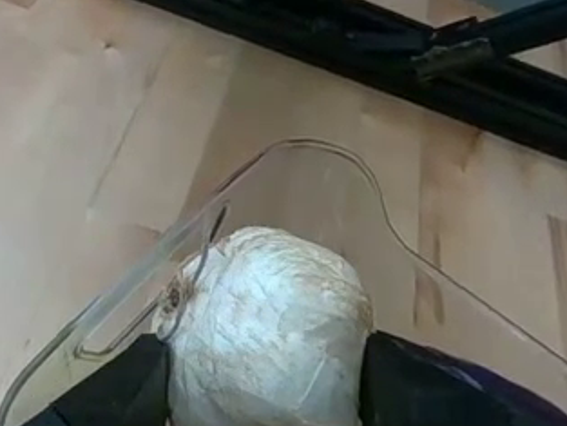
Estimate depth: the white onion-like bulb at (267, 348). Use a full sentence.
The white onion-like bulb at (267, 348) is at a depth of 3.6 inches.
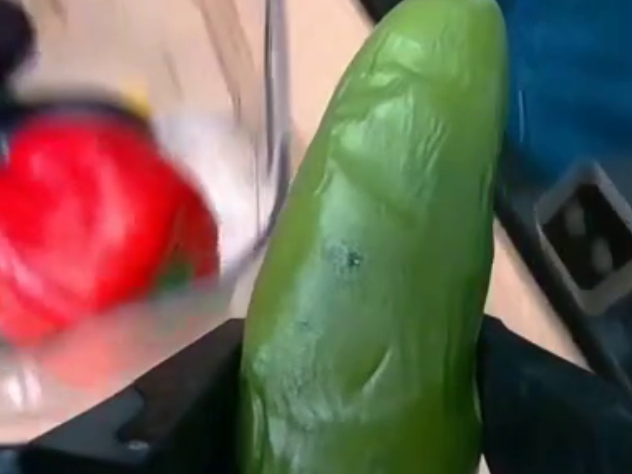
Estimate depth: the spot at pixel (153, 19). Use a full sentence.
The spot at pixel (153, 19) is at a depth of 12.3 inches.
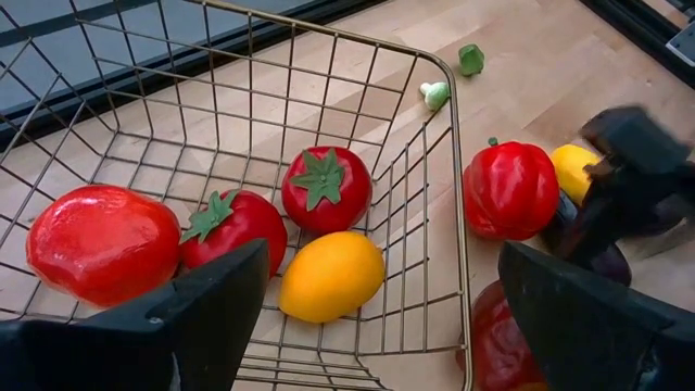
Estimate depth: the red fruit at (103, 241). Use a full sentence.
The red fruit at (103, 241) is at a depth of 8.1 inches.
